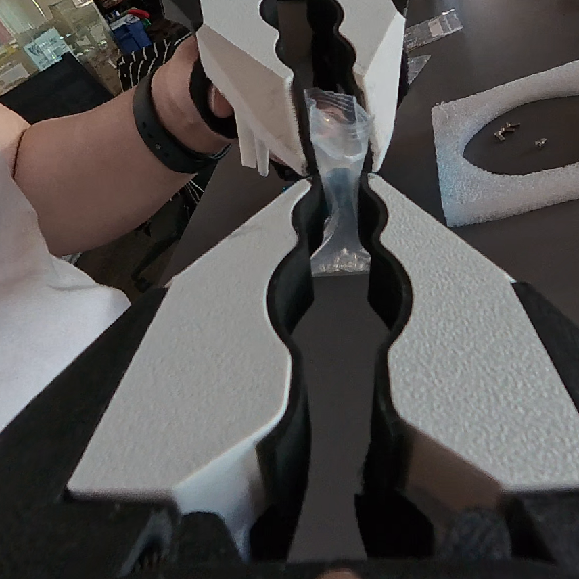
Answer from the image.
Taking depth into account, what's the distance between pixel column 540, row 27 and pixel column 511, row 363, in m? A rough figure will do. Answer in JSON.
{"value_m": 0.40}
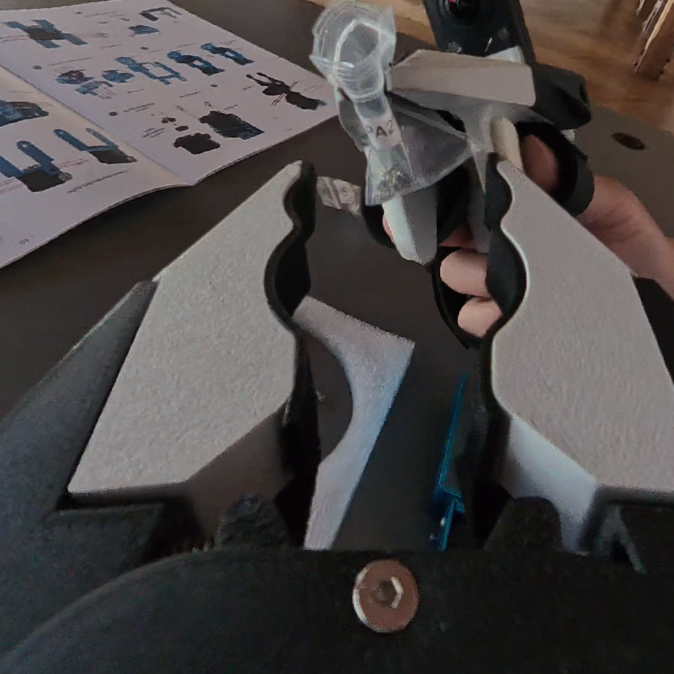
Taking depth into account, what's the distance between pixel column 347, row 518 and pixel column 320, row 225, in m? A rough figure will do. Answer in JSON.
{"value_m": 0.18}
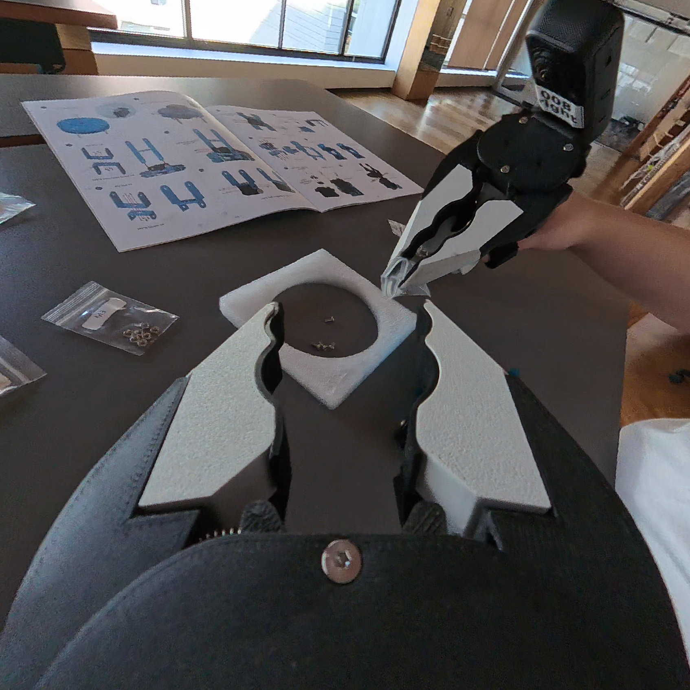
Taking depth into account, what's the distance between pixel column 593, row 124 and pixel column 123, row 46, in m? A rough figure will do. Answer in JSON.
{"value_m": 3.97}
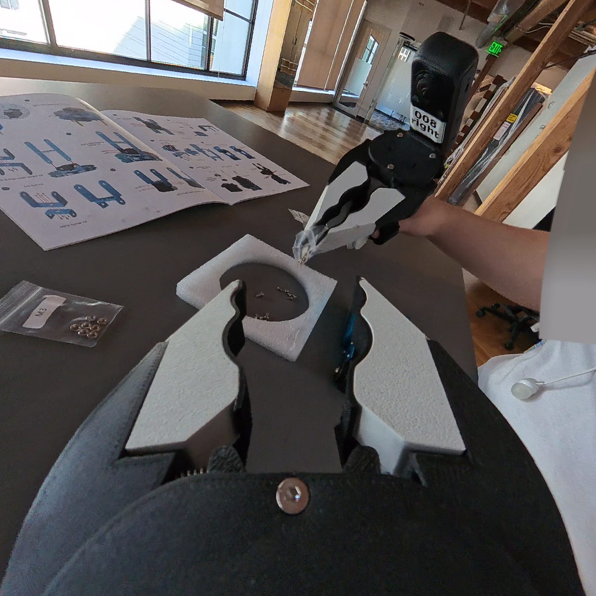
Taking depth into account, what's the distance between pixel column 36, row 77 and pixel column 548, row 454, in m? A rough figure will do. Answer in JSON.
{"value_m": 4.11}
